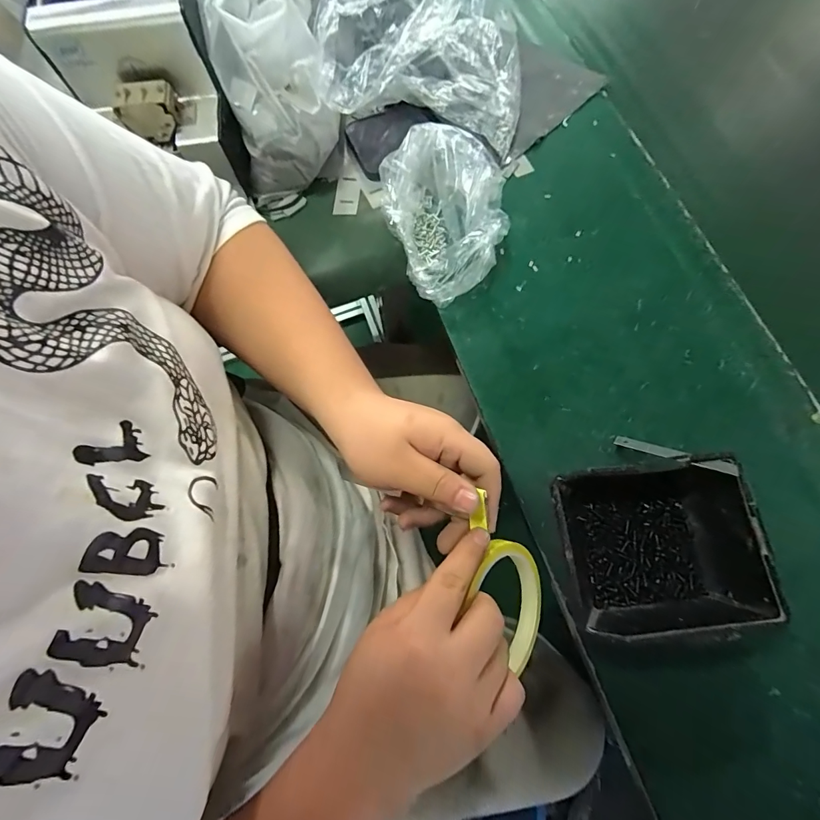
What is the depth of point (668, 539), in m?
0.287
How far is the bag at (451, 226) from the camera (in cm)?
41.1
